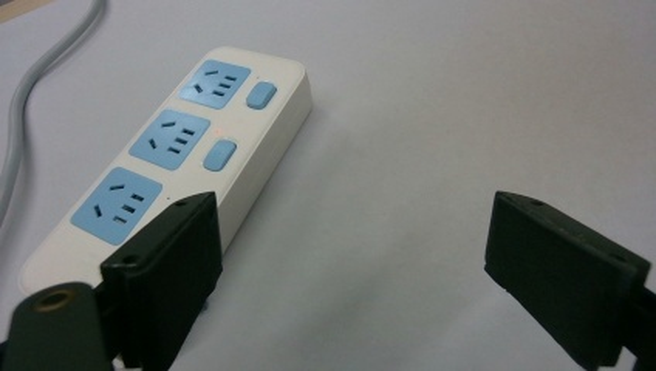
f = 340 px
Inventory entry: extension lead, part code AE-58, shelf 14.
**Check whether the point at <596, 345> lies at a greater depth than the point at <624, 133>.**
no

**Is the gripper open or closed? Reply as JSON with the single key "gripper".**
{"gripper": "open"}

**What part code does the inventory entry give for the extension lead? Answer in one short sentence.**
The part code is AE-58.

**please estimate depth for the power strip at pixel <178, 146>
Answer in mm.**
about 173mm

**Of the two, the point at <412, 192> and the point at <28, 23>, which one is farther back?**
the point at <28, 23>

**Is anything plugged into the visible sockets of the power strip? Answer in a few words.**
No, they are empty.

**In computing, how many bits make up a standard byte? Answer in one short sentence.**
A standard byte is made up of eight bits.

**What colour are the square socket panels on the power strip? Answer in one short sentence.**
The socket panels are light blue.

